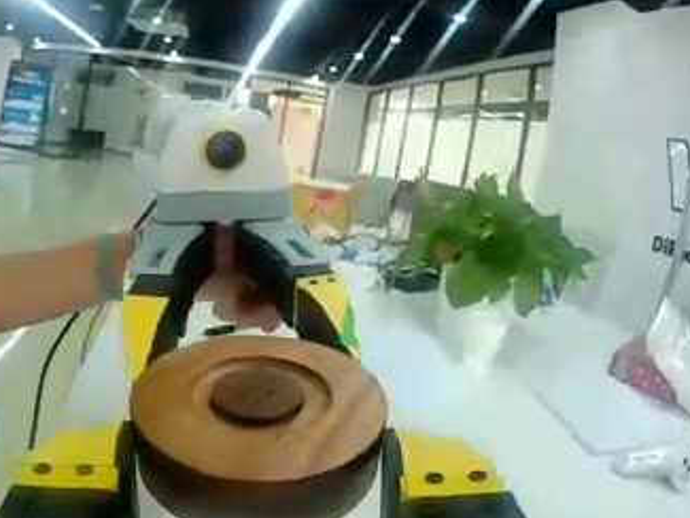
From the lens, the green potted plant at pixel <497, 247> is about 762 mm away.
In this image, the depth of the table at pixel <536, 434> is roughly 523 mm.
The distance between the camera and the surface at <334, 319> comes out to 186 mm.
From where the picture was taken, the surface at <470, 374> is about 671 mm away.
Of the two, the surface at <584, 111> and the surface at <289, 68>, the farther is the surface at <289, 68>.
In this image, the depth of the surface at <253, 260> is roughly 244 mm.
